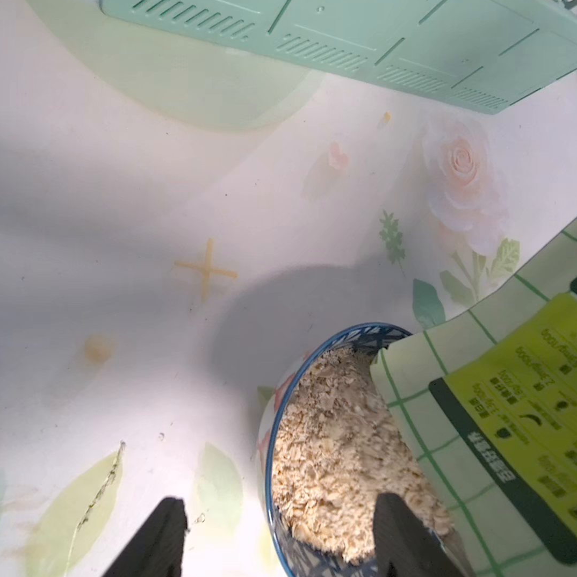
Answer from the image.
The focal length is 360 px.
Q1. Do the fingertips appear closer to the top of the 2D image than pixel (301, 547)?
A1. yes

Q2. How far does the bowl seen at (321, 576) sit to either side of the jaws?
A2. right: 2.1 centimetres

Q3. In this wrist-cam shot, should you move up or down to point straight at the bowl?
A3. down

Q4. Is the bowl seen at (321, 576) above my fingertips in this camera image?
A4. no

